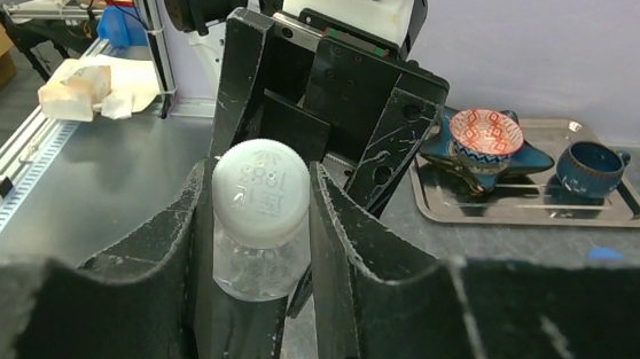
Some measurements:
Checking: how far is the metal tray at pixel column 535, row 198 from the dark blue cup at pixel column 591, row 169, in millimetres? Use a full sentence. Measured in 3D, the distance from the metal tray at pixel column 535, row 198 to the dark blue cup at pixel column 591, row 169 is 92 millimeters.
How about the patterned bowl at pixel column 486, row 135, does it exceed 200 millimeters across? Return a boolean. False
Tell me the distance from the viewpoint to the plain white cap at pixel column 259, row 178. I need it in millimetres. Use a full sentence. The camera is separated from the plain white cap at pixel column 259, row 178 by 138 millimeters.
